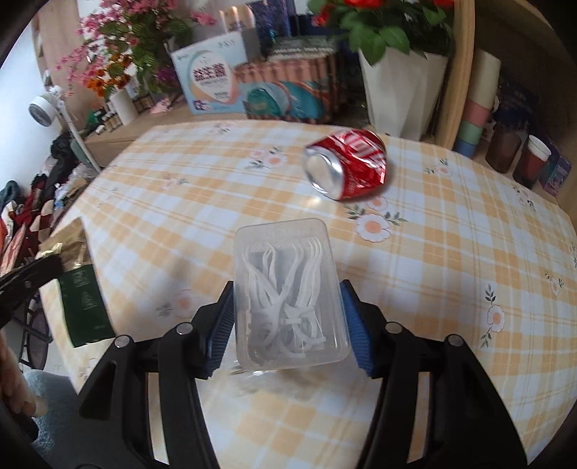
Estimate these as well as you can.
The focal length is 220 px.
What depth does the camera see the surface at x=129, y=113 at? Answer in a sentence.
It's 79.1 cm away.
Which of the surface at x=427, y=206 and the surface at x=157, y=302 is the camera farther from? Tell me briefly.
the surface at x=427, y=206
Report the depth value at the surface at x=312, y=338. Answer in a sentence.
The depth is 9.7 cm.
what is distance between the surface at x=129, y=113 and the surface at x=312, y=338
Answer in a sentence.
It comes to 125.8 cm.
Need to know how much deeper the surface at x=412, y=92 is than the surface at x=106, y=264. Answer in a sentence.
It's 4.0 cm farther away.
Please compute the straight-line distance between the surface at x=412, y=92 and the surface at x=157, y=302. Tell me briefly.
~47.1 cm
What's the distance to the surface at x=200, y=260 from the camera position? Tell me briefly.
22.5 cm or so.
If you stretched a string from the surface at x=200, y=260 straight to the surface at x=427, y=206, how long would it be? Tell me briefly.
Around 27.2 cm, point to point.
